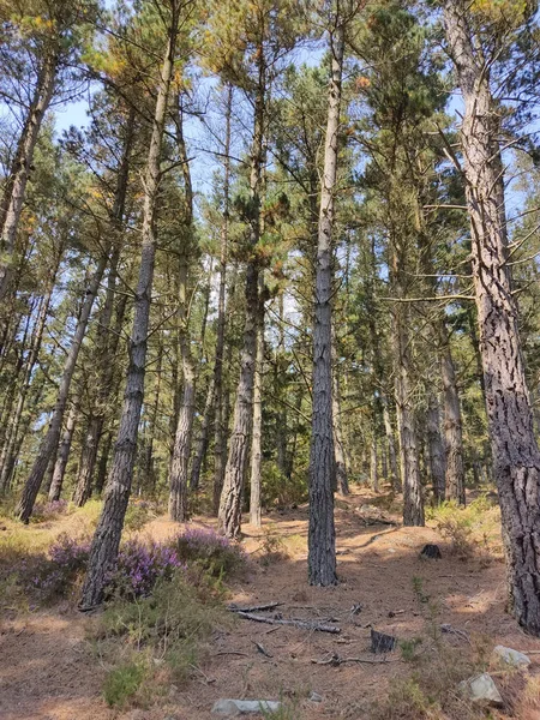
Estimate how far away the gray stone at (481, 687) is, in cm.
265.2
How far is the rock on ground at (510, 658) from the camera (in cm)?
306.6
